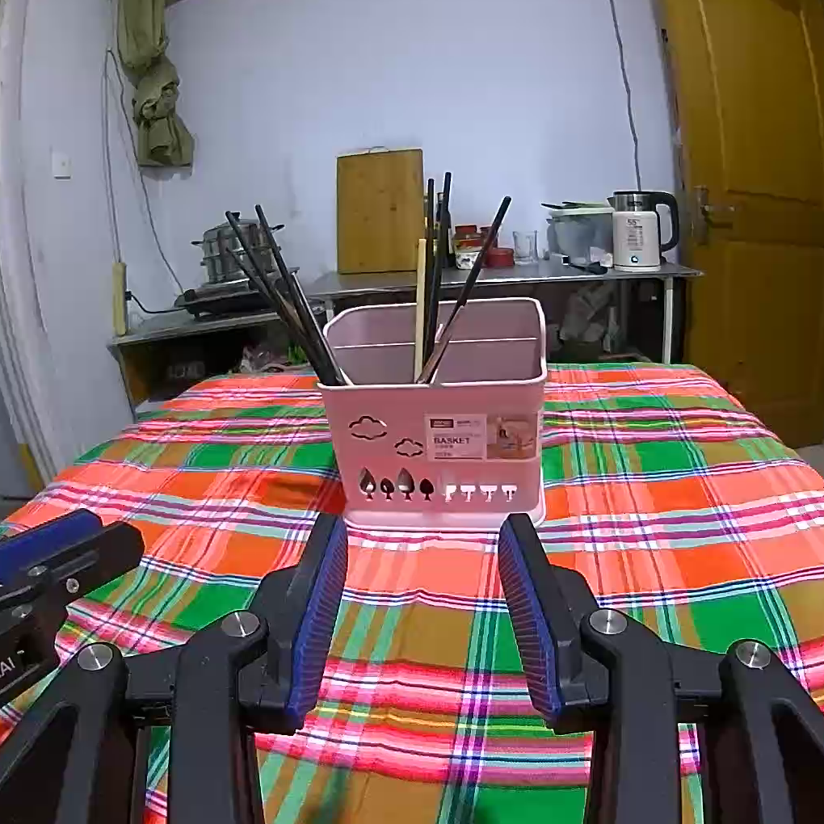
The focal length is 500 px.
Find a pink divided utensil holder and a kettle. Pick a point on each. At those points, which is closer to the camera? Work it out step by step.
Pink divided utensil holder: at (443, 454), depth ~ 32.3 cm
Kettle: at (635, 220), depth ~ 125.1 cm
Comparison: 32.3 < 125.1
Answer: pink divided utensil holder
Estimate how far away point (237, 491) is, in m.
0.398
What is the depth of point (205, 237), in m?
1.441
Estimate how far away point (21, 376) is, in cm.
109.0
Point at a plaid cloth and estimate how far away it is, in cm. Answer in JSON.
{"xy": [424, 786], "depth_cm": 16.3}
